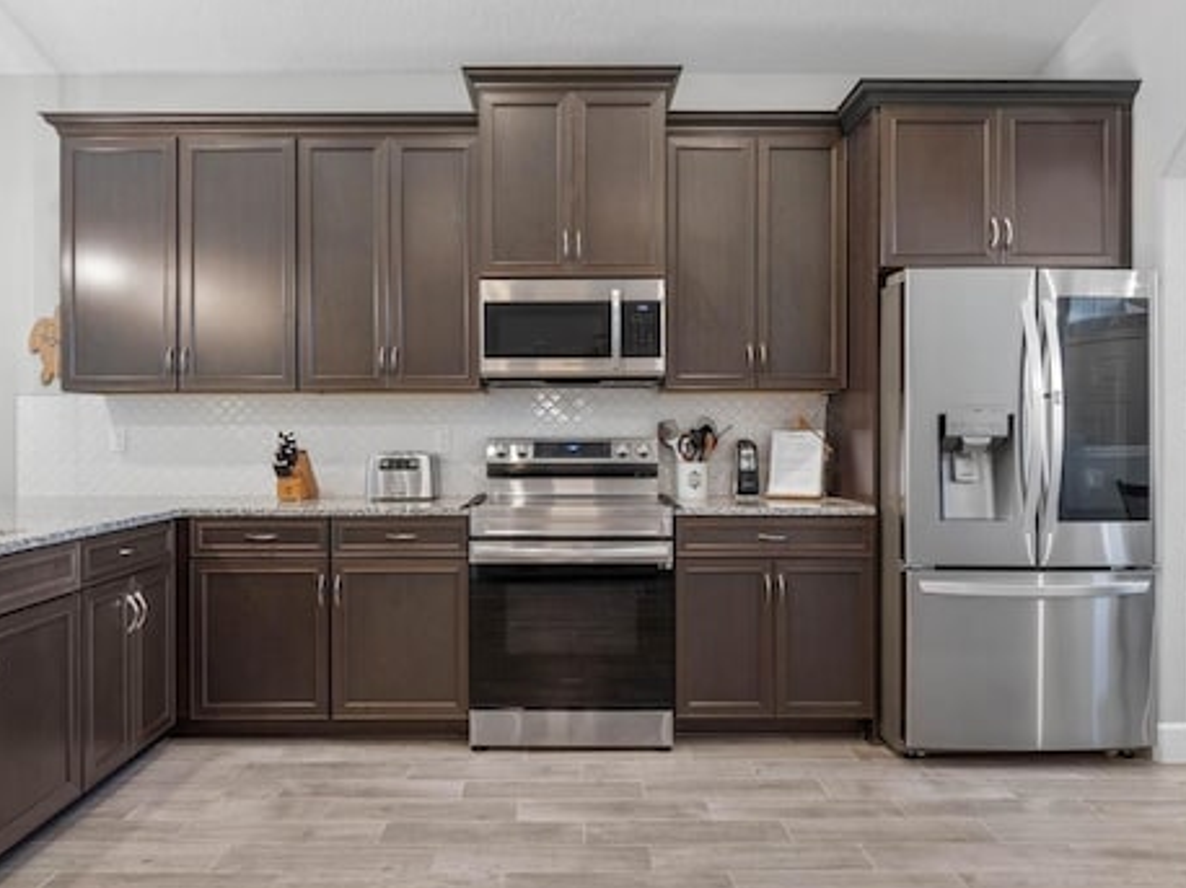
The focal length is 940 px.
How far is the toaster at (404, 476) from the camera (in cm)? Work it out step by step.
Endpoints: (368, 478), (440, 478)
Actual span ≈ 31.6 cm
Apparent span = 440 - 368 = 72 px
Depth = focal length * actual span / apparent span = 940 * 31.6 / 72 = 412.6 cm
